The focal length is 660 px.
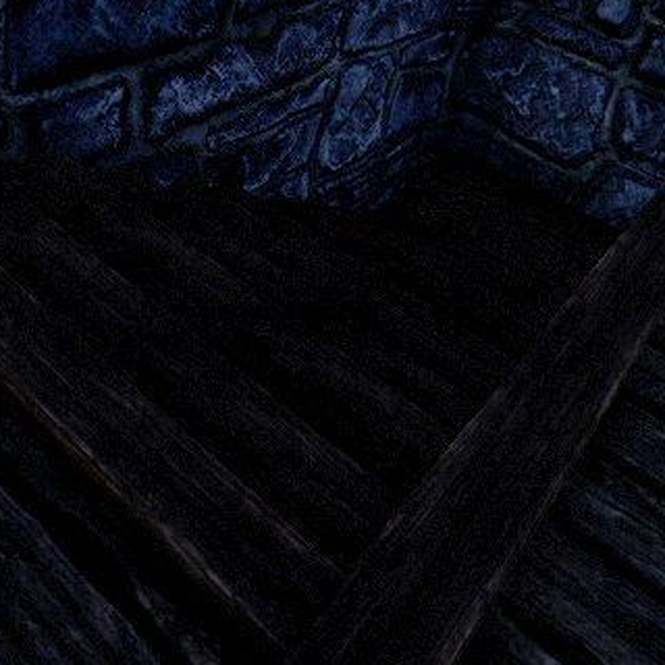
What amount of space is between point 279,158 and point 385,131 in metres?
1.22

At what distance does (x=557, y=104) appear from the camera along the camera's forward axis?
4.83m

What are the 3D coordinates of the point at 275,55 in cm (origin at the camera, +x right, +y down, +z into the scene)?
(-30, -146, 330)

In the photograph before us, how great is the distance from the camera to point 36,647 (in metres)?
0.94

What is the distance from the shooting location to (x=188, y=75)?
291cm

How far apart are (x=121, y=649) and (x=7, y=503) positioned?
0.93ft

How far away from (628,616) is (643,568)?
93 millimetres

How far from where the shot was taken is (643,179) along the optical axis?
4747mm

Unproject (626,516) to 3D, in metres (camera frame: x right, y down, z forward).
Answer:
(0.51, 0.31, 1.21)

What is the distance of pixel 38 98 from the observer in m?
2.40

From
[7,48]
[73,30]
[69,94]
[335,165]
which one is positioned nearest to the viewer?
[7,48]

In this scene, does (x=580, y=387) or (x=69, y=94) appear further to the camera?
(x=69, y=94)

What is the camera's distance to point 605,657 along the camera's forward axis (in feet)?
3.43

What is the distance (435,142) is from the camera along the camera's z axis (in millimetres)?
5432

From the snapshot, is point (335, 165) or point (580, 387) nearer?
point (580, 387)

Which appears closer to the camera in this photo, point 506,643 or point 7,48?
point 506,643

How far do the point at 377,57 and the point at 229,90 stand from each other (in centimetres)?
134

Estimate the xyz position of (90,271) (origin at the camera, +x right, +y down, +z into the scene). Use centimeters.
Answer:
(-63, -17, 174)

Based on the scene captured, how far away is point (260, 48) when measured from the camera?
10.4 feet

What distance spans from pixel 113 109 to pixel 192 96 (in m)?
0.44

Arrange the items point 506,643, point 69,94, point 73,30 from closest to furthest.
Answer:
1. point 506,643
2. point 73,30
3. point 69,94

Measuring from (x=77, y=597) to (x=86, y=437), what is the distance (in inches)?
8.9

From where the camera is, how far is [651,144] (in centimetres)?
457
